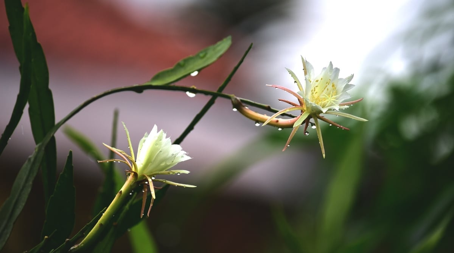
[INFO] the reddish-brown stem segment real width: 0.5 centimeters
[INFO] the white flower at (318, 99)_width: 6.2 centimeters
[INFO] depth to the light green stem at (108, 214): 35.2 centimeters
